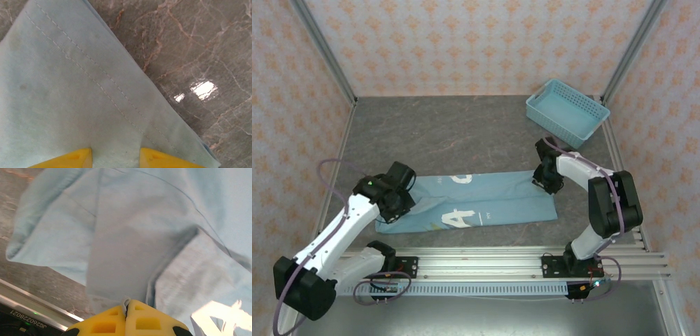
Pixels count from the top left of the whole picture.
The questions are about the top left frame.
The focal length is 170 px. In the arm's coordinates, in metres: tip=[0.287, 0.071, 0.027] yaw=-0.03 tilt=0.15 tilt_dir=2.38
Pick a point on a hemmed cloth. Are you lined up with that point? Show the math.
Hemmed cloth: pixel (61, 89)
Spot straight below the gripper: (116, 152)
Gap right in the image: about -0.027 m
Gap up in the image: about 0.037 m
Image right, in the arm's axes = (cos(yaw), sin(yaw)) = (cos(-0.03), sin(-0.03)) = (1.000, -0.030)
Image up, in the arm's axes = (-sin(yaw), cos(yaw)) = (0.030, 1.000)
Move = gap right * image right + gap up * image up = -0.027 * (1.000, -0.030) + 0.037 * (0.030, 1.000) = (-0.026, 0.038) m
New position = tip + move = (0.287, 0.071) + (-0.026, 0.038) = (0.261, 0.109) m
Length of the move = sqrt((-0.026)^2 + 0.038^2) = 0.046 m
Lined up (within 0.02 m)? 0.046 >= 0.02, so no
